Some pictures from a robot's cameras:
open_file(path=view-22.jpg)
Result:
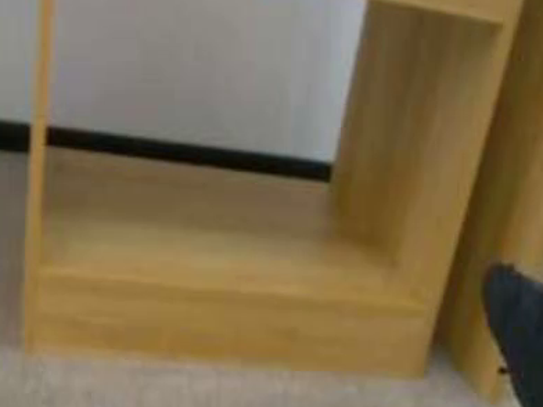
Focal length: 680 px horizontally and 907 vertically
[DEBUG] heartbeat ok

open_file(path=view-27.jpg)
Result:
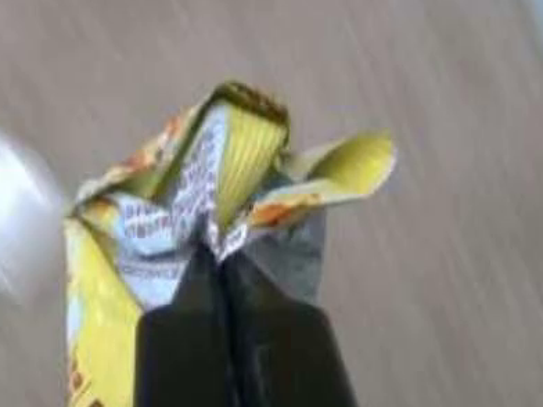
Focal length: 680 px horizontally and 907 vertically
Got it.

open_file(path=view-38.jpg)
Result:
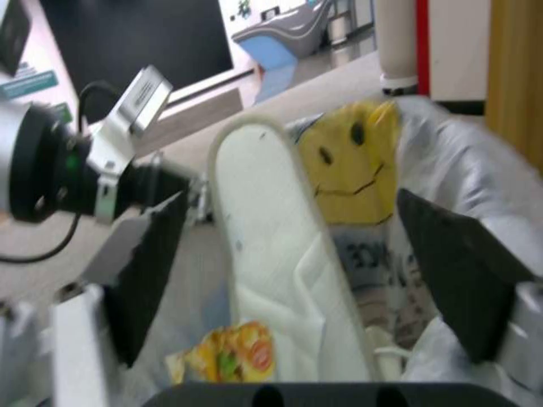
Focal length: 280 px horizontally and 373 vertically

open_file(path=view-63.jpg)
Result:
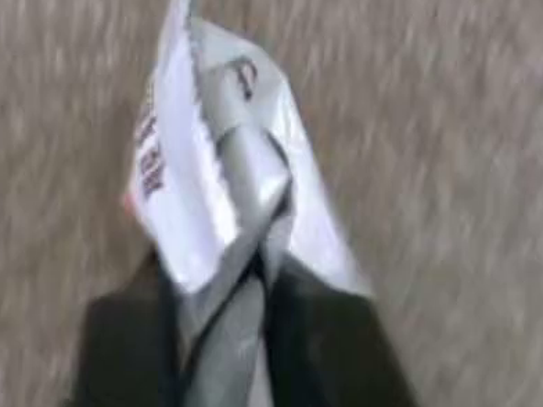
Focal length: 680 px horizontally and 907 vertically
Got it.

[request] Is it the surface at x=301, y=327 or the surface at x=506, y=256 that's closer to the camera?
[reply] the surface at x=301, y=327
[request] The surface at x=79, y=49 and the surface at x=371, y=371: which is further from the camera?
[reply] the surface at x=79, y=49
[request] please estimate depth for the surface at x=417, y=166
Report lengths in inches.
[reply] 5.9 inches
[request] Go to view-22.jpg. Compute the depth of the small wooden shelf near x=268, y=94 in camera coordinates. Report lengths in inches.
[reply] 57.4 inches
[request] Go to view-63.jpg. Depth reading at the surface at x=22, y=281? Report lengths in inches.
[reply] 5.3 inches
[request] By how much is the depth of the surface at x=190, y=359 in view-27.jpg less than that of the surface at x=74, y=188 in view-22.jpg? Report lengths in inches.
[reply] 35.4 inches
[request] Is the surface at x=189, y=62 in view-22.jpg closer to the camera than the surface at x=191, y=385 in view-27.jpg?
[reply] no
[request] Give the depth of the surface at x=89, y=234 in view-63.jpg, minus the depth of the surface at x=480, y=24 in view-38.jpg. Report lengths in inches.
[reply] -36.0 inches
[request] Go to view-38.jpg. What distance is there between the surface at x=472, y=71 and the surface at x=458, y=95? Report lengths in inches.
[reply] 3.7 inches
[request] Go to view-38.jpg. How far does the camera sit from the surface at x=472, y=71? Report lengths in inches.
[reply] 44.5 inches
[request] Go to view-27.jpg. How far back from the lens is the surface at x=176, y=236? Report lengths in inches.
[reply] 5.6 inches
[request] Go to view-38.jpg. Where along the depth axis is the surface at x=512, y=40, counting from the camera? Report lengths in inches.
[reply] 19.6 inches
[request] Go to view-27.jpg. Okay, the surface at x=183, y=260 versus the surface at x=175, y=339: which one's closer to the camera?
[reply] the surface at x=175, y=339
